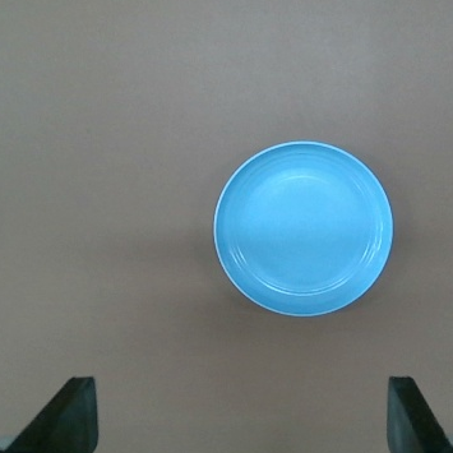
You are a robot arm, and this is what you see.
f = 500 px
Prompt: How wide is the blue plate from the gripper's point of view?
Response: 196 mm

